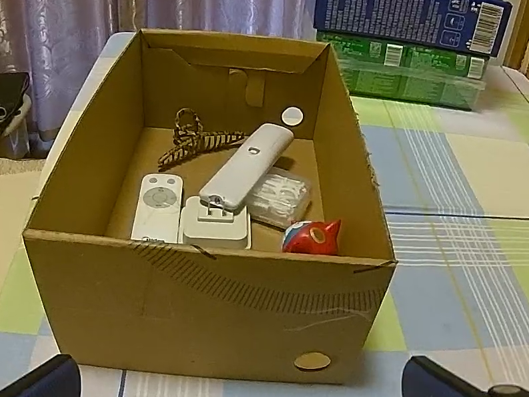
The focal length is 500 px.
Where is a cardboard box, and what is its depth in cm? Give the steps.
Position in the image: (155, 307)
Opposite edges: (39, 193), (383, 216)
Apparent size = sqrt((383 - 39)**2 + (216 - 193)**2) = 345 px
True size ~ 21.9 cm
Distance from the camera = focal length * true size / apparent size = 500 * 21.9 / 345 = 31.7 cm
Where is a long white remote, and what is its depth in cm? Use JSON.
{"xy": [229, 187], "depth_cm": 45.2}
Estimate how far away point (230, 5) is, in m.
1.572
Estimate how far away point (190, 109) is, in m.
0.560
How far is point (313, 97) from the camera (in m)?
0.555
